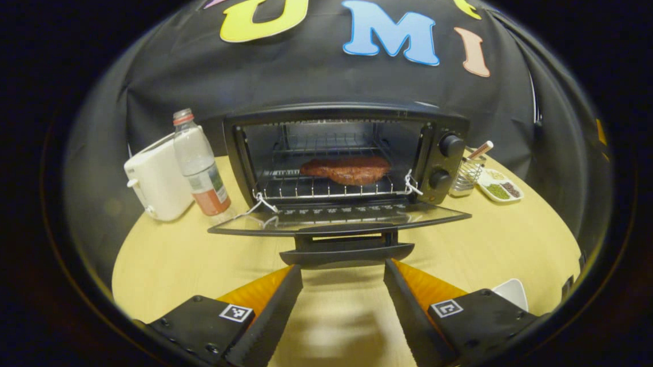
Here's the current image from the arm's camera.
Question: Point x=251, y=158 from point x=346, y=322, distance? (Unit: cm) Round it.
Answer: 28 cm

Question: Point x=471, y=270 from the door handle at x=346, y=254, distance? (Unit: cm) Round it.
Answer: 22 cm

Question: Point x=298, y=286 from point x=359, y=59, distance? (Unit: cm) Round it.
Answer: 64 cm

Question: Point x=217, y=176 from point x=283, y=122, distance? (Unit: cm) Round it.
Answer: 17 cm

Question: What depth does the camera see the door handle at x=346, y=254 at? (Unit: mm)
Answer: 133 mm

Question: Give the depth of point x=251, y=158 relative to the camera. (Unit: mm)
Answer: 261 mm

